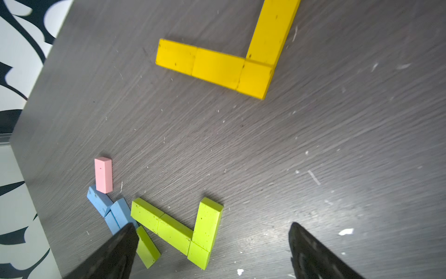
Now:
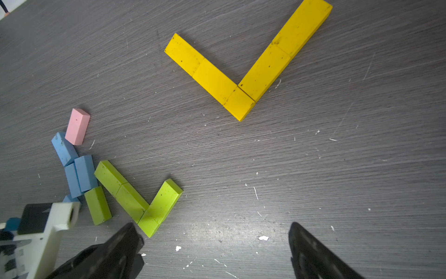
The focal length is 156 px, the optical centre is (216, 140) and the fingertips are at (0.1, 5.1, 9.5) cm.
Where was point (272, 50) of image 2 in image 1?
out of view
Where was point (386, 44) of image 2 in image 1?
out of view
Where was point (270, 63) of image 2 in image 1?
[277, 12]
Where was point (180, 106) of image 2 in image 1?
[191, 113]
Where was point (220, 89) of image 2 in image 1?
[226, 73]
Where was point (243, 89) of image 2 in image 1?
[253, 60]
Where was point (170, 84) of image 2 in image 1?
[173, 95]
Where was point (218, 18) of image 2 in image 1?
[198, 1]
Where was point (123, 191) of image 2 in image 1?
[162, 225]
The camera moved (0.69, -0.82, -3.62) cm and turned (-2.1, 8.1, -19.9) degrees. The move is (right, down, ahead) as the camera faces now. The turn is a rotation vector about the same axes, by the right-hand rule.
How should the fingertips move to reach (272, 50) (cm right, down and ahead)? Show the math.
Same point in image 1: out of view, so can't triangulate
Estimated depth: about 18.8 cm
Right of the camera: about 6.8 cm
Down from the camera: about -10.1 cm
Offset = (right, down, depth) - fingertips = (6.8, -10.1, 18.8) - (0.1, 5.1, 9.5) = (6.7, -15.2, 9.3) cm
Would closing now pinch that exact spot? no
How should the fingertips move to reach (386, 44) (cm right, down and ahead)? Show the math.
Same point in image 1: out of view, so can't triangulate
Estimated depth: about 16.4 cm
Right of the camera: about 18.0 cm
Down from the camera: about -9.4 cm
Offset = (right, down, depth) - fingertips = (18.0, -9.4, 16.4) - (0.1, 5.1, 9.5) = (17.9, -14.5, 6.9) cm
Would closing now pinch that exact spot? no
